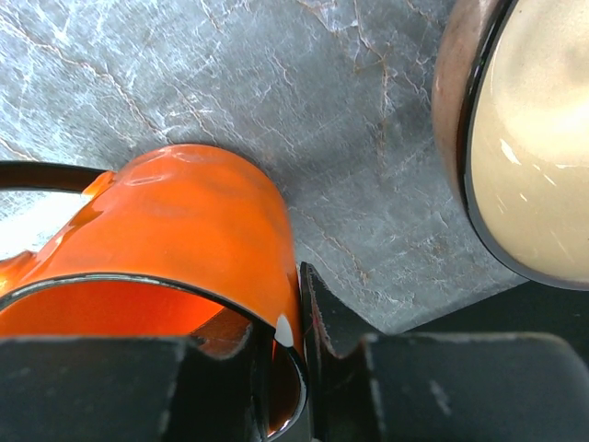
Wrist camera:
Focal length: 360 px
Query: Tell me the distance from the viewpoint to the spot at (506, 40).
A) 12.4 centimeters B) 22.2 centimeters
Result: A)
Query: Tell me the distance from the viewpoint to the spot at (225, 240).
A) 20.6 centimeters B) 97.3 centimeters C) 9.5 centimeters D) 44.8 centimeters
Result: C)
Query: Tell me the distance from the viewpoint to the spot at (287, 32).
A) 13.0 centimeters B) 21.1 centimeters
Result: A)
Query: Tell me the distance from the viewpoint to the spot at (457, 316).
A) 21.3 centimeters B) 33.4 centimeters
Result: A)
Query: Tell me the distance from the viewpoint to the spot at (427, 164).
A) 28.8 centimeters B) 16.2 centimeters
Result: B)
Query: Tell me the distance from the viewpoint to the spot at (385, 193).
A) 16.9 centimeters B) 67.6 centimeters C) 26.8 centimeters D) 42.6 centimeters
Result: A)
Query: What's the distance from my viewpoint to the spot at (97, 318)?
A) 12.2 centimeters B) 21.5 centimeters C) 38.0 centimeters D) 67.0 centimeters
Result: A)
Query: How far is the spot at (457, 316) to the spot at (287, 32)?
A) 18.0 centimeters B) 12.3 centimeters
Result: A)
